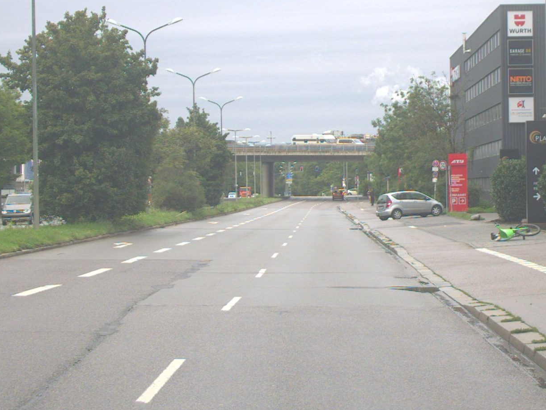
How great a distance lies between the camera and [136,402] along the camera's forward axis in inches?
445

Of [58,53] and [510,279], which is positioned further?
[58,53]

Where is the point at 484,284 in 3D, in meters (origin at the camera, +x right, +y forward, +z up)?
(3.53, 25.56, -1.31)

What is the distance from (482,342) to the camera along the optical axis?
51.8 ft

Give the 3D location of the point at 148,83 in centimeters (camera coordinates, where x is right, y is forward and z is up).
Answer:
(-468, 5759, 454)

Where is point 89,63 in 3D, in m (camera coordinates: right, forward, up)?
(-6.75, 56.56, 5.18)

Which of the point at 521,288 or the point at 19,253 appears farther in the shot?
the point at 19,253

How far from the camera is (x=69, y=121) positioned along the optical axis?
56.2 m

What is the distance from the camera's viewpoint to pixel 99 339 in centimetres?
1609

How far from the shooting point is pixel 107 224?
5501 centimetres

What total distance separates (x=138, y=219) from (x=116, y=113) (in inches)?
296

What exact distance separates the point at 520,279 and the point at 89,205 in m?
32.6

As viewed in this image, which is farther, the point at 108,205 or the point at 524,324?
the point at 108,205

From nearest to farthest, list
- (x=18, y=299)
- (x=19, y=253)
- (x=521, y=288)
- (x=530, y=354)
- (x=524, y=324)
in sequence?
(x=530, y=354), (x=524, y=324), (x=18, y=299), (x=521, y=288), (x=19, y=253)

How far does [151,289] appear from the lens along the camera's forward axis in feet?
81.0

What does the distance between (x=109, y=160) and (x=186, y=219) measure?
22066mm

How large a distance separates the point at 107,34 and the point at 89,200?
20.4 feet

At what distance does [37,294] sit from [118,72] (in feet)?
113

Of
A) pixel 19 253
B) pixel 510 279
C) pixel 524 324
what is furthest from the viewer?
pixel 19 253

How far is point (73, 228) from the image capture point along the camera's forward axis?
1910 inches

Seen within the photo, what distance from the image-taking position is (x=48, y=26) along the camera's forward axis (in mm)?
49058

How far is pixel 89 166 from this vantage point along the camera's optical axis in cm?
5646

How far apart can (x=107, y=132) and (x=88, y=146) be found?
39.9 inches
